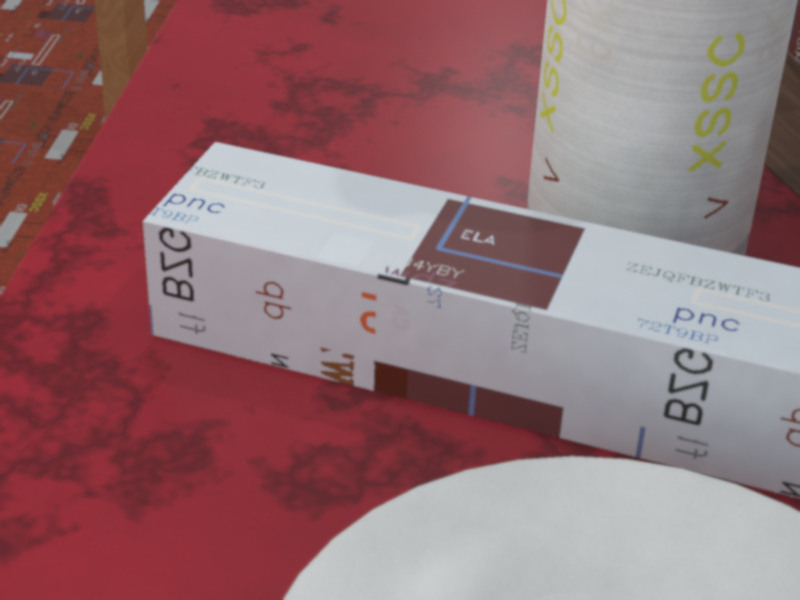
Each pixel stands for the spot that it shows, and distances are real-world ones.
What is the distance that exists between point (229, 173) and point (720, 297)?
13.6 centimetres

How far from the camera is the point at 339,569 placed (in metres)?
0.33

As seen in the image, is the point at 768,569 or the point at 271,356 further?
the point at 271,356

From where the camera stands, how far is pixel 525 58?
56.4 cm

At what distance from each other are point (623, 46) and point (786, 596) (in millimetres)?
145

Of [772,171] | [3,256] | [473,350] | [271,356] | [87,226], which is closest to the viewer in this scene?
[473,350]

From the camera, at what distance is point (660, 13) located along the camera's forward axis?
384mm

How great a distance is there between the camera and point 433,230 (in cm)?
39.8

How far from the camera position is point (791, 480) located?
37.3cm

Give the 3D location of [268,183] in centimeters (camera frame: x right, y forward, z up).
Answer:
(-3.6, 41.4, 3.2)

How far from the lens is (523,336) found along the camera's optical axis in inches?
14.83

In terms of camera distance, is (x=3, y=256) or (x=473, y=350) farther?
(x=3, y=256)

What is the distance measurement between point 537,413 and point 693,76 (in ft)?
0.31

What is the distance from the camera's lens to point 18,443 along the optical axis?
0.38 metres

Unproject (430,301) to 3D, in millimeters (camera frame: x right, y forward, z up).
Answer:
(8, 380, 0)

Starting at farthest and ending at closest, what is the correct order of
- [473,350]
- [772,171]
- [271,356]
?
[772,171] → [271,356] → [473,350]

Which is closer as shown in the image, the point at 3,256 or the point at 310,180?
the point at 310,180

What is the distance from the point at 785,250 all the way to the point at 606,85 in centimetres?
9.9

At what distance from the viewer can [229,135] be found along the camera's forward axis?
0.51 m

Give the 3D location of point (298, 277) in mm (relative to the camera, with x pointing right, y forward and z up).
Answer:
(-26, 391, 6)

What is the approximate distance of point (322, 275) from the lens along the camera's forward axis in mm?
388

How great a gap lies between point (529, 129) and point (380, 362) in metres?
0.15

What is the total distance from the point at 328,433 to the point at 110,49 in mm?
1662
